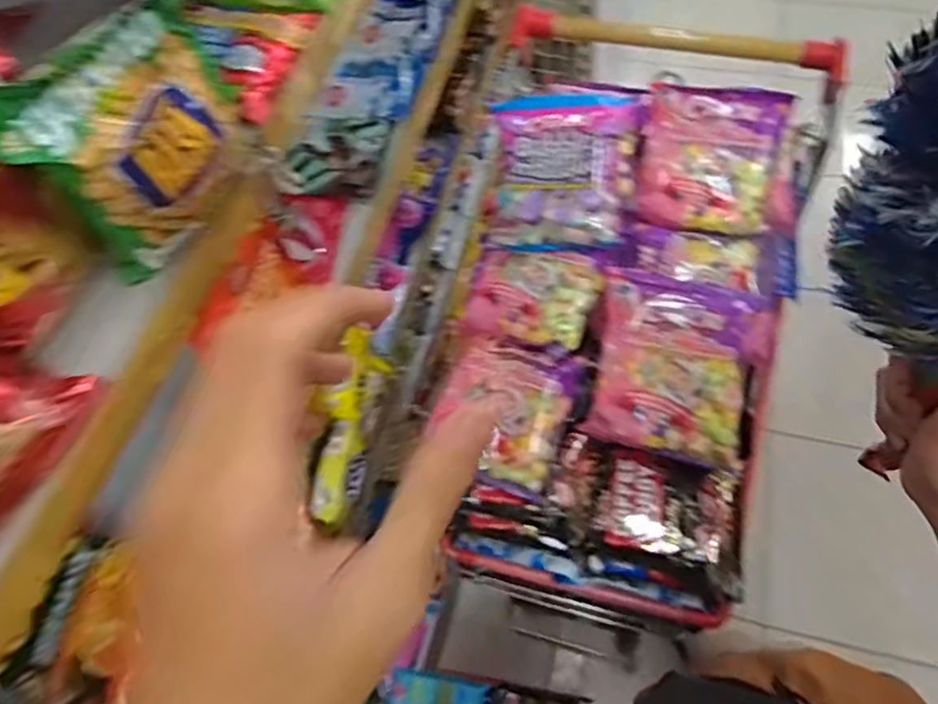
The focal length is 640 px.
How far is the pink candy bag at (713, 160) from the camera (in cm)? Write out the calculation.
Edges: (637, 171), (792, 171)
Real span ≈ 17.2 cm
Span in pixels = 792 − 637 = 155 px
Distance from the camera = focal length × real span / span in pixels = 640 × 17.2 / 155 = 71.0 cm
